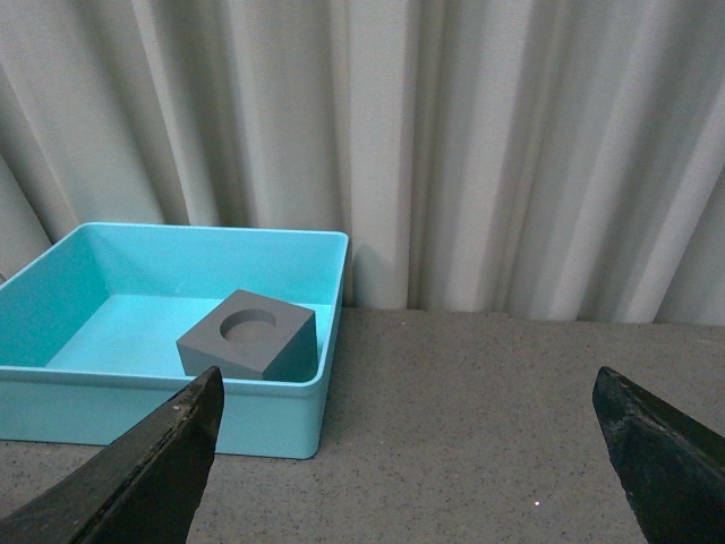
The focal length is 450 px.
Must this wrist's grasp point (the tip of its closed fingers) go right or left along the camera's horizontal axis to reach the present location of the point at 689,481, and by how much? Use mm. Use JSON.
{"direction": "right", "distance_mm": 46}

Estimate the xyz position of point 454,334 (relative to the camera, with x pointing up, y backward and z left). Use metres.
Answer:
(-0.068, -0.530, -0.107)

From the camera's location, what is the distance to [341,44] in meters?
0.435

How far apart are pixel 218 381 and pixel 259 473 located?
1.037 ft

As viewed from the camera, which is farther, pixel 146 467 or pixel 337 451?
pixel 337 451

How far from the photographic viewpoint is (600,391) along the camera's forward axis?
97mm

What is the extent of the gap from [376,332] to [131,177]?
32.9cm

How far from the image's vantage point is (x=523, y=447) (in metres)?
0.398

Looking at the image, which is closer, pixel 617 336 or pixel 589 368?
pixel 589 368

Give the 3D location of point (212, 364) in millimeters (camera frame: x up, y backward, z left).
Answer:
(-74, -380, 127)

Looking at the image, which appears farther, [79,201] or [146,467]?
[79,201]

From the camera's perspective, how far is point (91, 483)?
0.065 metres

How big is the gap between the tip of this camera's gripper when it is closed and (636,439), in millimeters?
47

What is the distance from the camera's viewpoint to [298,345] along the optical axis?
0.407 m

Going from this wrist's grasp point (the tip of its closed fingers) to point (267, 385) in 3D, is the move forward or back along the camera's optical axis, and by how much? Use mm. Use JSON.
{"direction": "forward", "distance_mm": 222}

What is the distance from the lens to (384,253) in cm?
53.2

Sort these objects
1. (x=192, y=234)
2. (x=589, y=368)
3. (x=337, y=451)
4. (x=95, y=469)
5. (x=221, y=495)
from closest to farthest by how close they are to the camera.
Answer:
(x=95, y=469) → (x=221, y=495) → (x=337, y=451) → (x=589, y=368) → (x=192, y=234)

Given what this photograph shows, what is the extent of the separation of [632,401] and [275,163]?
1.488 ft

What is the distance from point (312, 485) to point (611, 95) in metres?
0.444

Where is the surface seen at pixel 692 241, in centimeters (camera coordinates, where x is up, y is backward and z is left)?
(4.1, -51.9, -38.3)

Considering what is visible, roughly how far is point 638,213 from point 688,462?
0.525 metres

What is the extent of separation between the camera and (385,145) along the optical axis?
1.505ft

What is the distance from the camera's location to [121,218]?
535 mm

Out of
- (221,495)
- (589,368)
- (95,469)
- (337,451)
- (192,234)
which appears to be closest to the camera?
(95,469)

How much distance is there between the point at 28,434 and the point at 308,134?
38.2 centimetres

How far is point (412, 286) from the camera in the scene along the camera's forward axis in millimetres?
582

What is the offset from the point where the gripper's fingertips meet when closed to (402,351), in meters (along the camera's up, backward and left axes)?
(-0.061, -0.403, -0.036)
